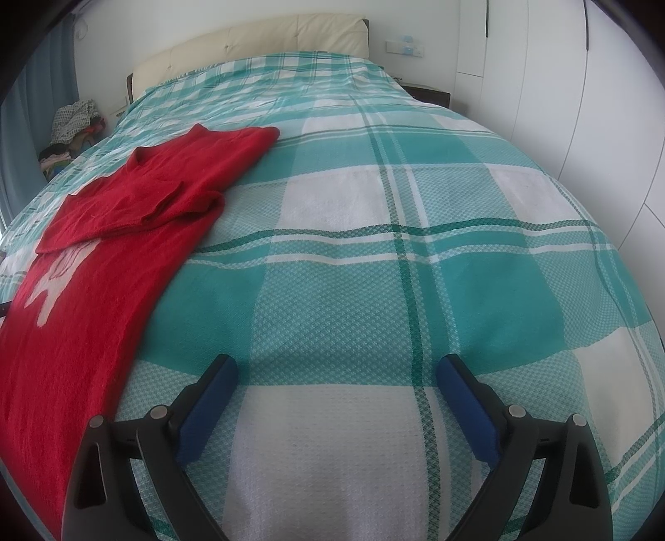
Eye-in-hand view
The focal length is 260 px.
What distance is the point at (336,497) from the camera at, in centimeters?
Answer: 6.5 centimeters.
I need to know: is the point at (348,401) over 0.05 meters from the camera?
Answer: Yes.
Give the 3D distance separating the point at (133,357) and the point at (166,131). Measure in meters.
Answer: 0.704 meters.
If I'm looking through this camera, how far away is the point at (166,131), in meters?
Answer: 0.490 meters.
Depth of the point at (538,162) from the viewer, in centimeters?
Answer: 74.8 centimeters.
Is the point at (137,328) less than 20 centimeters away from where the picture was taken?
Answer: Yes.
